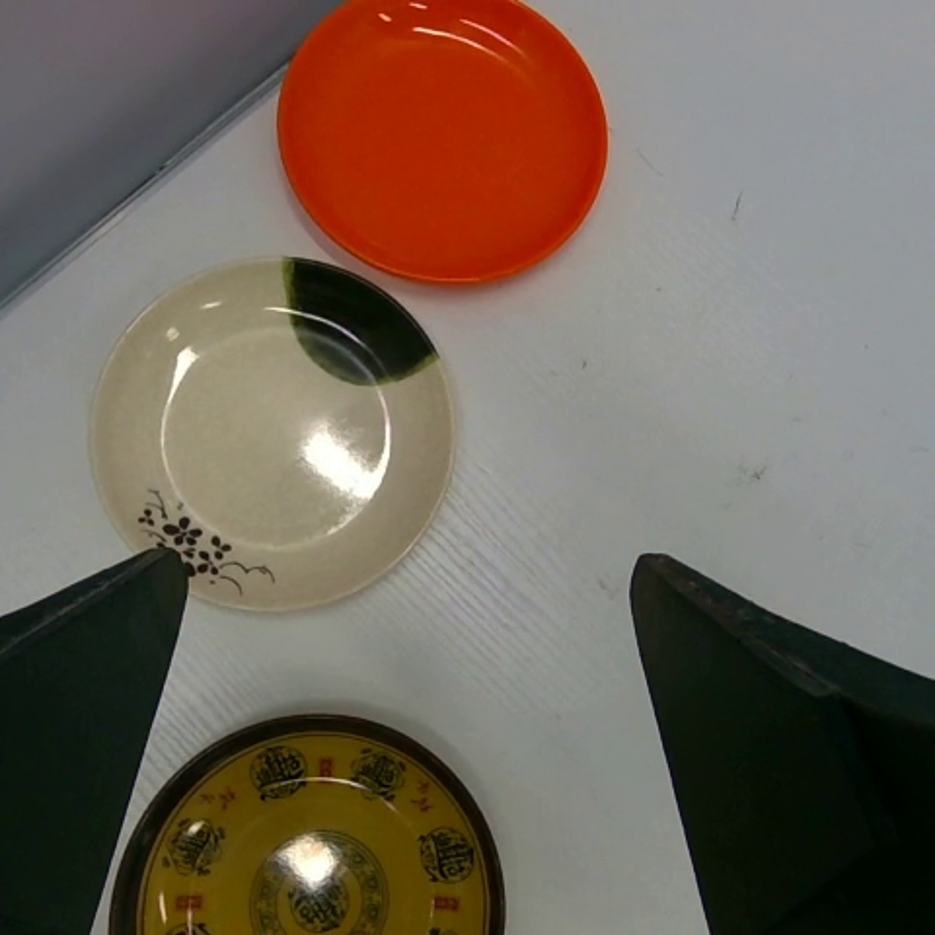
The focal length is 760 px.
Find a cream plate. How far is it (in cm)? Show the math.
Pixel: (273, 423)
Edges: (90, 434), (452, 434)
Size in pixels = 452 - 90 = 362 px
Physical size ≈ 15.1 cm
Distance from the camera = focal length · physical size / size in pixels = 760 · 15.1 / 362 = 31.7 cm
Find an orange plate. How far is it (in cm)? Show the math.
Pixel: (447, 135)
Edges: (279, 141), (606, 141)
Size in pixels = 606 - 279 = 327 px
Physical size ≈ 15.1 cm
Distance from the camera = focal length · physical size / size in pixels = 760 · 15.1 / 327 = 35.1 cm
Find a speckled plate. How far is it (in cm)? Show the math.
Pixel: (308, 826)
Edges: (139, 824), (486, 824)
Size in pixels = 486 - 139 = 347 px
Physical size ≈ 13.5 cm
Distance from the camera = focal length · physical size / size in pixels = 760 · 13.5 / 347 = 29.6 cm
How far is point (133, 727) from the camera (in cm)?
12.5
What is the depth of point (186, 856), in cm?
29.6
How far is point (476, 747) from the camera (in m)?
0.32
